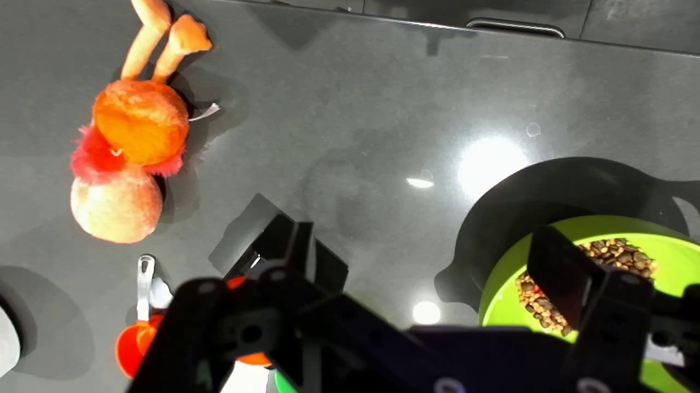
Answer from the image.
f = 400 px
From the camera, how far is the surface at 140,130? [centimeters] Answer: I'd say 34.6 cm.
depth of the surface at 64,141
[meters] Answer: The camera is 0.436 m from the surface at 64,141.
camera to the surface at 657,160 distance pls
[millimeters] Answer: Somewhere near 330 mm.
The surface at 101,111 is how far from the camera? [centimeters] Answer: The camera is 34.1 cm from the surface at 101,111.
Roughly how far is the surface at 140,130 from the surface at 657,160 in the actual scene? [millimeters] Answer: 434 mm
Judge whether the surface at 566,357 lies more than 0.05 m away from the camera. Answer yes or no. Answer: Yes.
